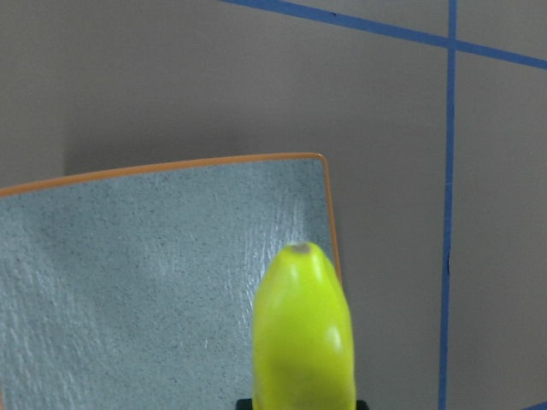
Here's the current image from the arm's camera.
Checking: how far is pixel (341,20) from my camera right now? Answer: around 34.0 centimetres
Checking: how far is pixel (47,113) from my camera right now? Answer: around 25.7 centimetres
Checking: how far is pixel (68,321) from my camera right now? Answer: around 22.6 centimetres
Checking: how far is pixel (238,41) from my camera right now? Answer: around 30.5 centimetres
Checking: how far is pixel (178,124) from my camera right now? Answer: around 29.1 centimetres
